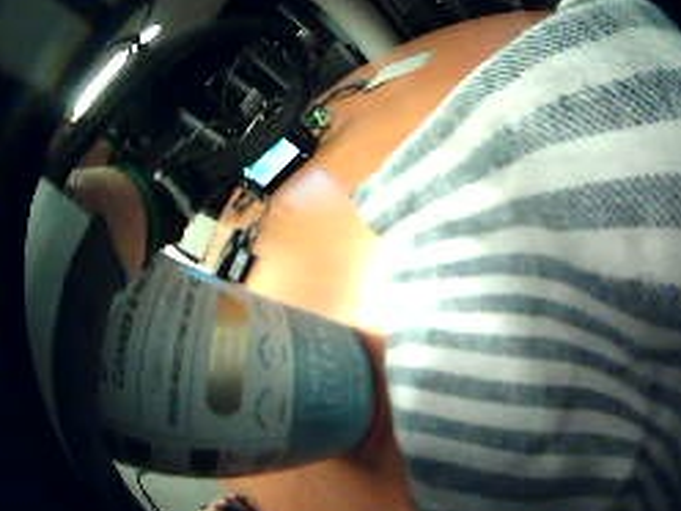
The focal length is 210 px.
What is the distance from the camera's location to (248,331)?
50mm

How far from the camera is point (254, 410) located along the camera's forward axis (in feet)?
0.133

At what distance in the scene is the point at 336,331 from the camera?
72 millimetres

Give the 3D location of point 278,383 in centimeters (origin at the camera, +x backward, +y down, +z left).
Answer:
(-4.7, 3.2, 1.6)

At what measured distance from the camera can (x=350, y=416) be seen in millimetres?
55

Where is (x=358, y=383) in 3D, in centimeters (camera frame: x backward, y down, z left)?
(-6.1, 4.2, -0.5)

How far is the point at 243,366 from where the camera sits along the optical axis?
0.044 metres

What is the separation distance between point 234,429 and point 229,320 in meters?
0.029

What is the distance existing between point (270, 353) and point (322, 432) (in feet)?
0.100

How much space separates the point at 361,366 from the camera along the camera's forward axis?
0.216ft

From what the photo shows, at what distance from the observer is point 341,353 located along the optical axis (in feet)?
0.212

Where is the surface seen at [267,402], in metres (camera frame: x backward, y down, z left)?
(-0.043, 0.036, 0.019)

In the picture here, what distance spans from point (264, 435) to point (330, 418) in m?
0.020

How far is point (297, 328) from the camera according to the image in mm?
62

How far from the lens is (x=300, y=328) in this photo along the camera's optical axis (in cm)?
6.3
